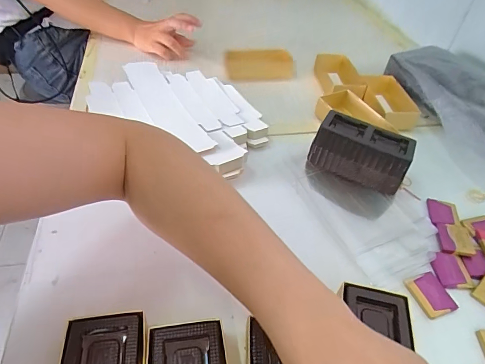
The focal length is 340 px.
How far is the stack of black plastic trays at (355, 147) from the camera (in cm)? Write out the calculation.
Edge pixels: (314, 136), (408, 170)
Actual span ≈ 12.0 cm
Apparent span = √((408 - 314)² + (170 - 136)²) = 100 px
Distance = focal length · actual span / apparent span = 340 · 12.0 / 100 = 40.8 cm
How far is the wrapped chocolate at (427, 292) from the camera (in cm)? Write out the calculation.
Edge pixels: (417, 276), (445, 314)
Actual span ≈ 4.4 cm
Apparent span = √((445 - 417)² + (314 - 276)²) = 47 px
Distance = focal length · actual span / apparent span = 340 · 4.4 / 47 = 31.8 cm
